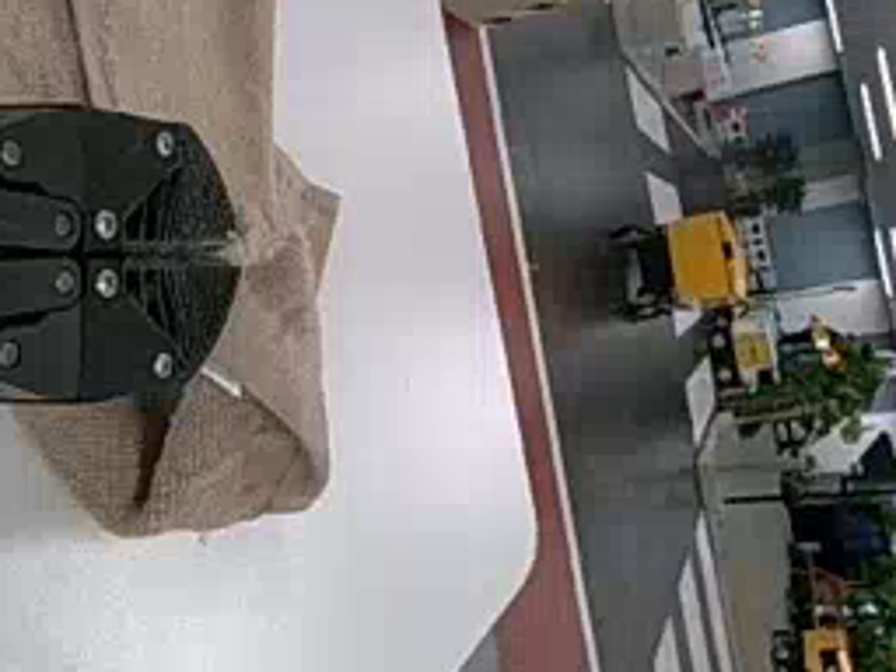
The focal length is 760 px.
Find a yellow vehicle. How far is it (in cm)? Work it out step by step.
Location: (687, 257)
Opposite edges: (675, 220), (686, 307)
Size in pixels = √((686 − 675)² + (307 − 220)²) = 88 px
Actual size ≈ 53.6 cm
Depth = focal length × actual size ÷ size in pixels = 760 × 53.6 ÷ 88 = 462.9 cm
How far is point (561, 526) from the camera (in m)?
2.97
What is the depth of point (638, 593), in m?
3.82
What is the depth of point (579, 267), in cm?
399.5
